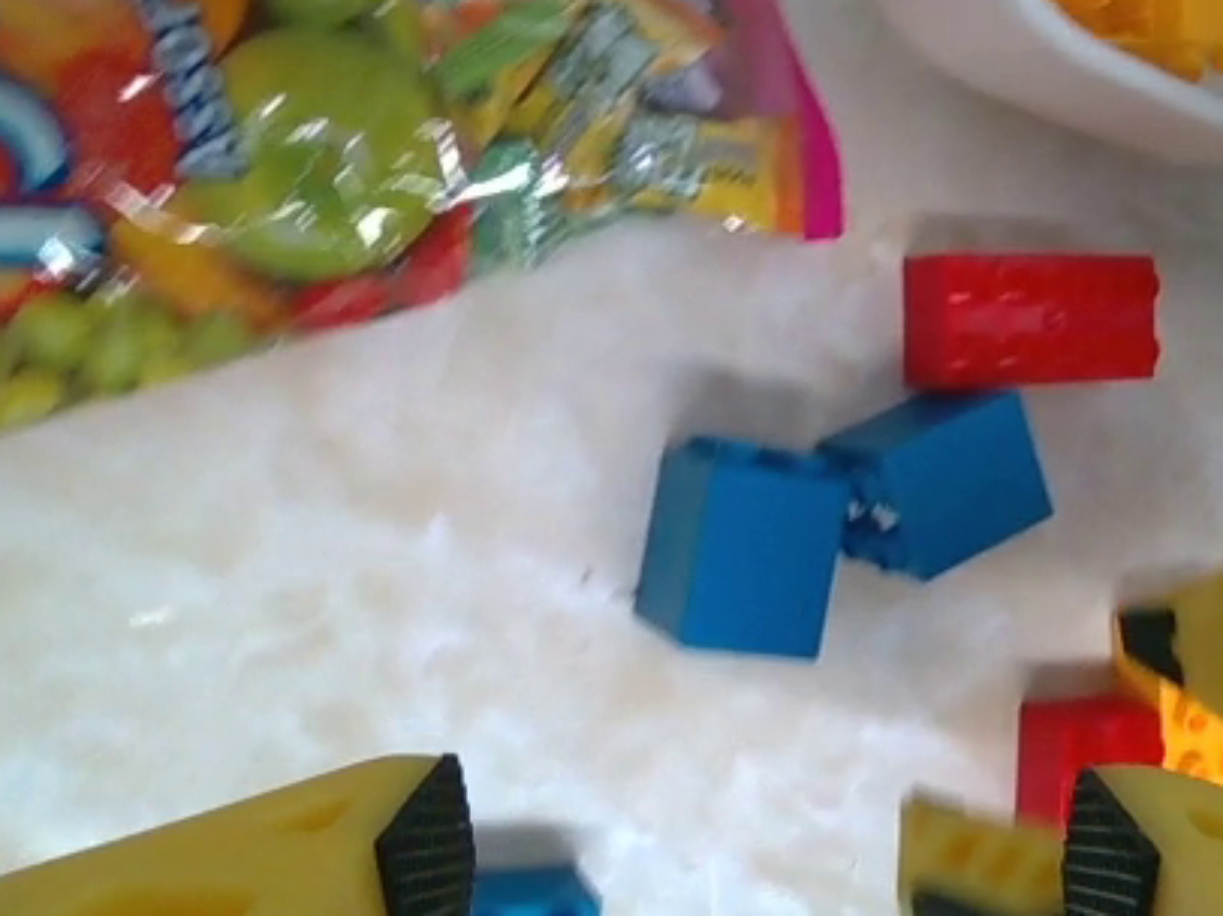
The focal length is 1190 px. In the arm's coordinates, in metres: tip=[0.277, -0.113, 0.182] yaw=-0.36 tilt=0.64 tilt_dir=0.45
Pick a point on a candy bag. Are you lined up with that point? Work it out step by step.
Candy bag: at (269, 16)
Where the gripper would land, going straight down: (400, 545)
Gap right in the picture ≈ -0.029 m
Gap up in the picture ≈ 0.092 m
Picture right, in the arm's axes = (cos(yaw), sin(yaw)) = (cos(-0.36), sin(-0.36)) = (0.936, -0.352)
Picture up, in the arm's axes = (-sin(yaw), cos(yaw)) = (0.352, 0.936)
Move = gap right × picture right + gap up × picture up = -0.029 × (0.936, -0.352) + 0.092 × (0.352, 0.936) = (0.005, 0.096) m
New position = tip + move = (0.277, -0.113) + (0.005, 0.096) = (0.282, -0.017) m
Length of the move = √(0.005² + 0.096²) = 0.096 m
Lined up (within 0.02 m)? 0.096 ≥ 0.02, so no
